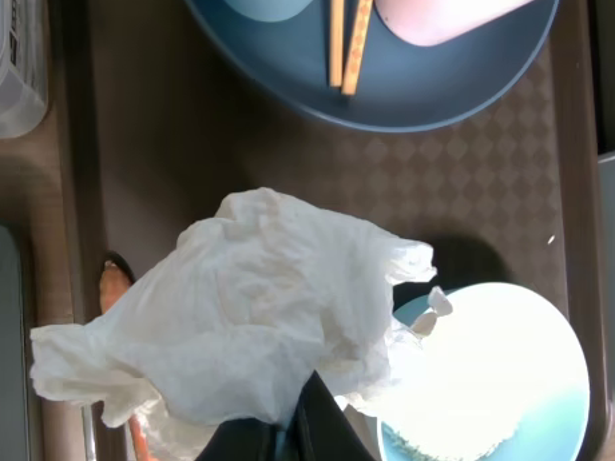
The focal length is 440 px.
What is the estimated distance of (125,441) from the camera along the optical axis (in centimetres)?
20.2

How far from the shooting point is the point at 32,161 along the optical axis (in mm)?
192

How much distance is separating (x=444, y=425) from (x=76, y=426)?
0.626ft

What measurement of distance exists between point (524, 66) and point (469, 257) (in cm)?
10.7

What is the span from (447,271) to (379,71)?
0.120m

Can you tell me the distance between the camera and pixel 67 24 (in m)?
0.196

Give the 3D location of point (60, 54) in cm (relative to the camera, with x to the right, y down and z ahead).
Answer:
(-11.3, -8.1, 19.2)

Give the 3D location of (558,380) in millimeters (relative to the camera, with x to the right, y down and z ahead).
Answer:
(133, 80, 237)

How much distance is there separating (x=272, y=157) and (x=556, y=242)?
190 millimetres

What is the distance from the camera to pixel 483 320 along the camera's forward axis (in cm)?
24.3

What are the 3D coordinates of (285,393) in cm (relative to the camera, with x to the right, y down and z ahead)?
(-0.4, 3.0, 7.9)

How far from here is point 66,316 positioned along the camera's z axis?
0.196 metres

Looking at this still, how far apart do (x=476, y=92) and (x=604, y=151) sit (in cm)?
11.9

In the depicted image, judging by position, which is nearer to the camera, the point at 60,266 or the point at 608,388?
the point at 60,266

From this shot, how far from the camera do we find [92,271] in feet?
0.650

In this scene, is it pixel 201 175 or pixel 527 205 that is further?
pixel 527 205

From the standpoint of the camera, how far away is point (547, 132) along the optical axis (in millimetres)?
281

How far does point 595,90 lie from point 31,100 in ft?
1.034

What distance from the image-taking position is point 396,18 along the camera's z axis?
0.228m

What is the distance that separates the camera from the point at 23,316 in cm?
19.0

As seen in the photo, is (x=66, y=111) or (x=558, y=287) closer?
(x=66, y=111)

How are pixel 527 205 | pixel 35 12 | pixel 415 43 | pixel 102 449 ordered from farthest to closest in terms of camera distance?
pixel 527 205, pixel 415 43, pixel 102 449, pixel 35 12

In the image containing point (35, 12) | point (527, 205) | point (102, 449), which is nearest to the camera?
point (35, 12)
